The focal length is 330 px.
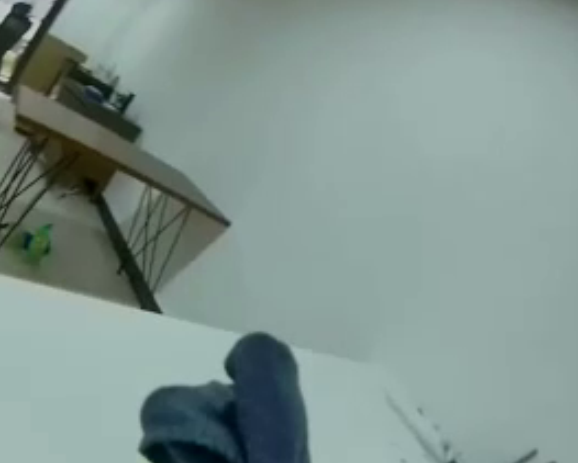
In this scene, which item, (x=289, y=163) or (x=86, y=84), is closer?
(x=289, y=163)

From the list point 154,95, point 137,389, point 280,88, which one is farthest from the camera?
point 154,95

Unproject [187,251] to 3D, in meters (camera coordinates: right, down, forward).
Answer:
(-0.522, 0.090, 1.686)

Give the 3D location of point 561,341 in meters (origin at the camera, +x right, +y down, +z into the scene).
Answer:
(0.795, 0.263, 0.787)

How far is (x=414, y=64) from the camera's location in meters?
1.430

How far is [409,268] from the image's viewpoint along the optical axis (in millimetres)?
1103

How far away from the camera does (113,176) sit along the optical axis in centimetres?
252.5

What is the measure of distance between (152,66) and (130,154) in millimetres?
1914

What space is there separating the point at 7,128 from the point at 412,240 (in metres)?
3.516

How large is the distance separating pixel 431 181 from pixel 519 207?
1.022 ft

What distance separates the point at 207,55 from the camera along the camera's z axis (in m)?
2.365

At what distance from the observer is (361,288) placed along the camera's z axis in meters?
1.157

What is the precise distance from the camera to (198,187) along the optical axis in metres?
1.834

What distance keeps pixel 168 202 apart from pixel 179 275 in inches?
19.06

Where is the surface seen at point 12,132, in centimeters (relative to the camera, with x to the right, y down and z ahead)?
(-249.9, -108.3, 258.2)

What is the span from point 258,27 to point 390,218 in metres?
1.715

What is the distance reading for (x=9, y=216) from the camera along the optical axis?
1.569 meters

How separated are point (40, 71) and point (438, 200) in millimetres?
4513

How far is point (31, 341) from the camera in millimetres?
230

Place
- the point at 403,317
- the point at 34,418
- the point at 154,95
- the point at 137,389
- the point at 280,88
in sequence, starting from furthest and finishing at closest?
the point at 154,95 → the point at 280,88 → the point at 403,317 → the point at 137,389 → the point at 34,418

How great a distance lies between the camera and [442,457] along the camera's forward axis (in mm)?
667

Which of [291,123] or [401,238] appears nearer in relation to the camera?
[401,238]
